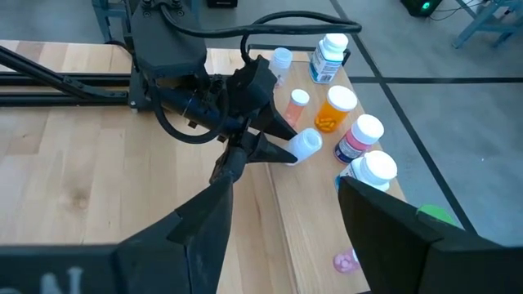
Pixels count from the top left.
**The white bottle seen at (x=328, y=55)'s position minus the fingertip position, in camera axes x right, y down, z forward, units of centimetres: what is it?**
(10.0, -16.7, 32.8)

